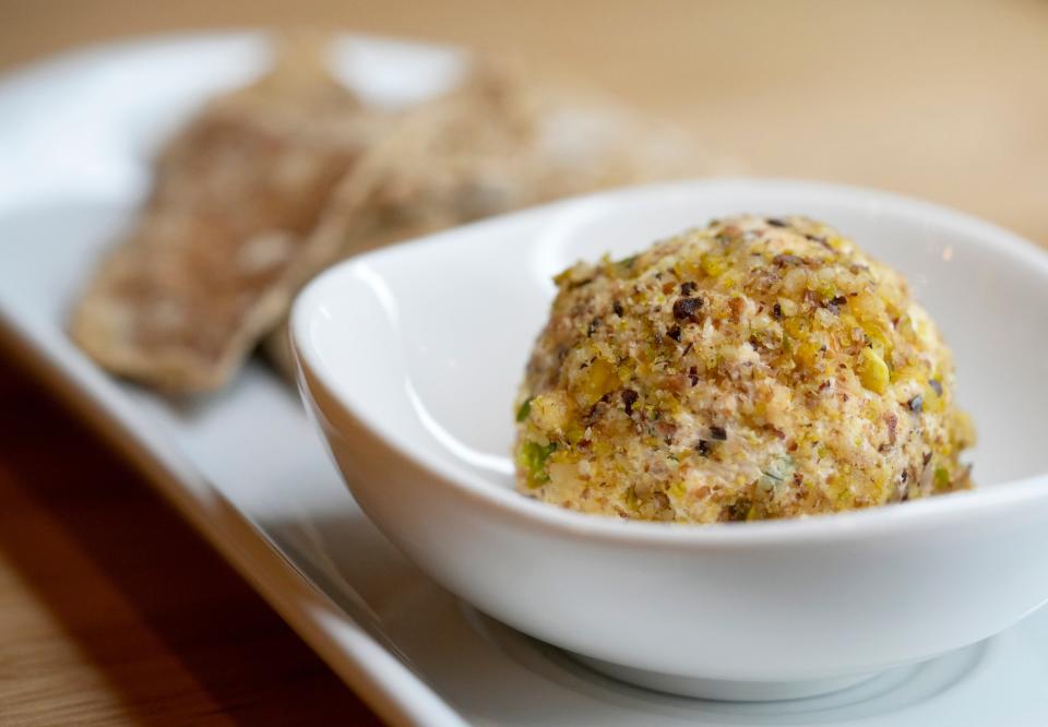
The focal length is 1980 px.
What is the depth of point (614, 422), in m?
0.260
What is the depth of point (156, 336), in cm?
36.9
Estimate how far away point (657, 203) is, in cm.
33.3
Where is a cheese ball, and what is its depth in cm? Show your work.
Position in the image: (738, 383)
Endpoints: (522, 390), (954, 377)
Apparent size = √((954 − 522)² + (390 − 377)²) = 432 px
Physical size ≈ 5.7 cm
Depth = focal length × physical size ÷ apparent size = 1980 × 5.7 ÷ 432 = 26.1 cm
